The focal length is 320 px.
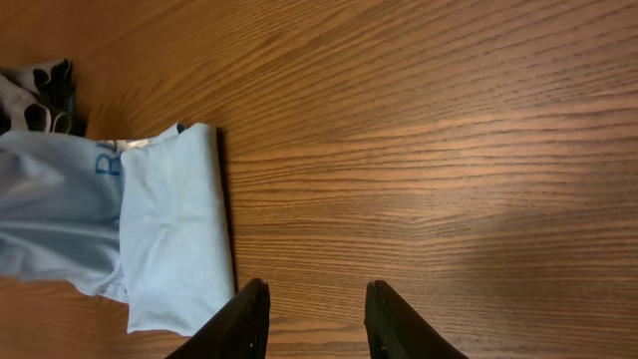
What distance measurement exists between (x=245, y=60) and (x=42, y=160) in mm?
256

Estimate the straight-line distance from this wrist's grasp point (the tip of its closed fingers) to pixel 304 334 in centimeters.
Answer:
23.5

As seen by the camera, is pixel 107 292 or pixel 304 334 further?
pixel 107 292

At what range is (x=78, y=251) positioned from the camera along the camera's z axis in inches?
15.53

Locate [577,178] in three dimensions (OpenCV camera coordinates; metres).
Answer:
(0.169, 0.000, 0.207)

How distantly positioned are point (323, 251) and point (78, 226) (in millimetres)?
319

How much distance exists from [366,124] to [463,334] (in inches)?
7.05

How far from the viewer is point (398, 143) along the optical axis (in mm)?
265

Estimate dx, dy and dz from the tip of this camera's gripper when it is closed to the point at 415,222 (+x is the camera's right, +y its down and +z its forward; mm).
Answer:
(78, 0, 161)

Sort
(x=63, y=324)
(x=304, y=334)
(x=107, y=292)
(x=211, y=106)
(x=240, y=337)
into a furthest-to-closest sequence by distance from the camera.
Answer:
(x=63, y=324)
(x=107, y=292)
(x=211, y=106)
(x=304, y=334)
(x=240, y=337)

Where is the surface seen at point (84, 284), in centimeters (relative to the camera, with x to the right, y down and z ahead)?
(-30.1, 13.8, 41.5)

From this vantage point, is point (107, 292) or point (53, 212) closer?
point (53, 212)

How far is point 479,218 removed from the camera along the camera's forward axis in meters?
0.233

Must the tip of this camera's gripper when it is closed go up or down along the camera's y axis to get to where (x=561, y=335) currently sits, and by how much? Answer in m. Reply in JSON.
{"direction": "down", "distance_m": 0.067}

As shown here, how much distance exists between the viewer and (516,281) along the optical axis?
0.221 meters

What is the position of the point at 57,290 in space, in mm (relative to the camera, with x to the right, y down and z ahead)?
(-432, 188, 534)

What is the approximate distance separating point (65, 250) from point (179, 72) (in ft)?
0.839

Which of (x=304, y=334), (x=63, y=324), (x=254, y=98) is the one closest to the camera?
(x=304, y=334)

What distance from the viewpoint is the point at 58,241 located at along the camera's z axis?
0.381 meters

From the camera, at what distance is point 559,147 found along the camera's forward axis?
21.2 centimetres

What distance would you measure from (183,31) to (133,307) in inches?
13.81

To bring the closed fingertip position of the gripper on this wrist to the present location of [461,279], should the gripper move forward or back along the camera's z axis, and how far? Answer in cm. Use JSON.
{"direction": "forward", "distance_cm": 14.3}

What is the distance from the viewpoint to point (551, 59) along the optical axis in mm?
216

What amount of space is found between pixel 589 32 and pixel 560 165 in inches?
3.42

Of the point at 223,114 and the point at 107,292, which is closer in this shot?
the point at 223,114

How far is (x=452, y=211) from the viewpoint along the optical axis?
243 millimetres

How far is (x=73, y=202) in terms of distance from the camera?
388mm
